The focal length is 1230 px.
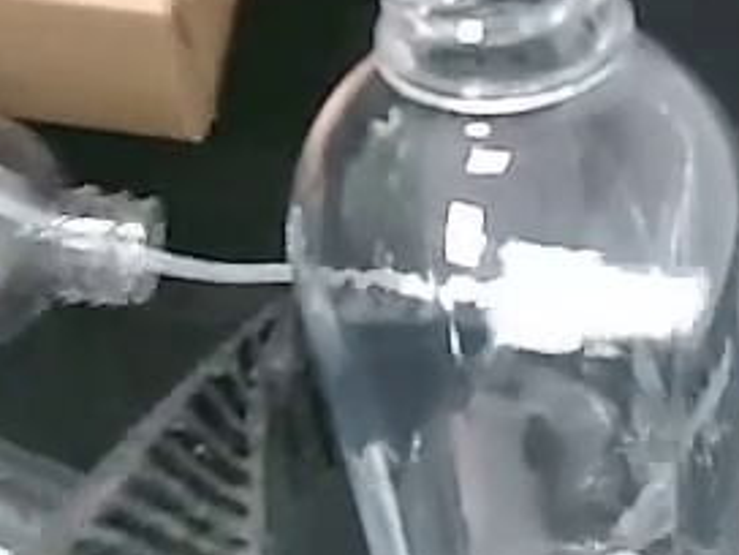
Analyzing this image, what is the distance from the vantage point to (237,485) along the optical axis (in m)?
0.11

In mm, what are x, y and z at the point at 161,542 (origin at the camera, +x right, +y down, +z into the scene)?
(-16, 21, 104)

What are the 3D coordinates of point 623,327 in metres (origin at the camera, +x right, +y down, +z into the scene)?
(0.023, 0.005, 0.111)

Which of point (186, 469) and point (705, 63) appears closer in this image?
point (186, 469)

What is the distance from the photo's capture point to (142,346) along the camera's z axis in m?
0.24

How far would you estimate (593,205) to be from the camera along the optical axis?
109 mm

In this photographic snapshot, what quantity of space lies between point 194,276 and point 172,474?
0.13m

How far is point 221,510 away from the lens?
0.11 meters

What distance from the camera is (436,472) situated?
0.12 m

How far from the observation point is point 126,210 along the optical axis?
0.748ft

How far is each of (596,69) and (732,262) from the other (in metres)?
0.02

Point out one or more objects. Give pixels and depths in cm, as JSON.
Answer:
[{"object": "bottle", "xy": [506, 153], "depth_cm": 10.8}]

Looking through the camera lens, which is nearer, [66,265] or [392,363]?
[392,363]

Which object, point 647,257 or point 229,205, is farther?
point 229,205

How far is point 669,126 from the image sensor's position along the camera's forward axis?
110 millimetres

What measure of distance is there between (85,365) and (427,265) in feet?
0.46

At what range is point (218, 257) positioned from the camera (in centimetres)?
24.4

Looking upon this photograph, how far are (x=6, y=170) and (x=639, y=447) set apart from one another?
0.14 m
